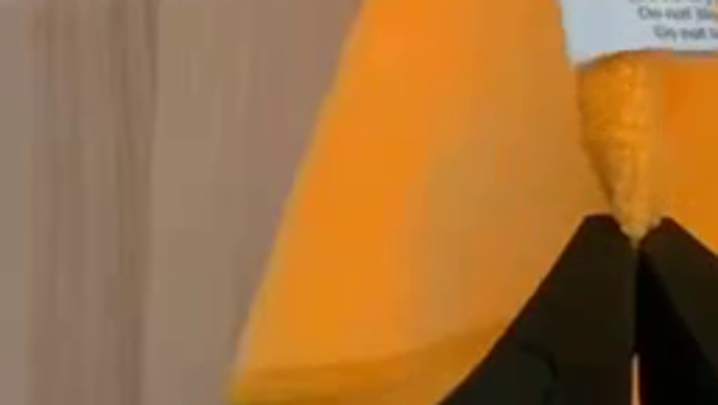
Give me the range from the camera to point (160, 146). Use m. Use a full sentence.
Point (160, 146) has a depth from the camera of 0.254 m.
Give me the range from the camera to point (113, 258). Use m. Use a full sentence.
Point (113, 258) has a depth from the camera of 0.248 m.
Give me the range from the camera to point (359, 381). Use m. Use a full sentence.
Point (359, 381) has a depth from the camera of 0.218 m.
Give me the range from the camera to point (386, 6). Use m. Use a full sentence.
Point (386, 6) has a depth from the camera of 0.235 m.
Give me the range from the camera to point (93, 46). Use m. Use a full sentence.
Point (93, 46) has a depth from the camera of 0.262 m.
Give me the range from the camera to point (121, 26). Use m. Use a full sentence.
Point (121, 26) has a depth from the camera of 0.262 m.
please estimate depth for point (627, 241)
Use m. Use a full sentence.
Looking through the camera, point (627, 241) is about 0.092 m away.
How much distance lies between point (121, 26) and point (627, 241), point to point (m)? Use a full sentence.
Point (121, 26) and point (627, 241) are 0.199 m apart.
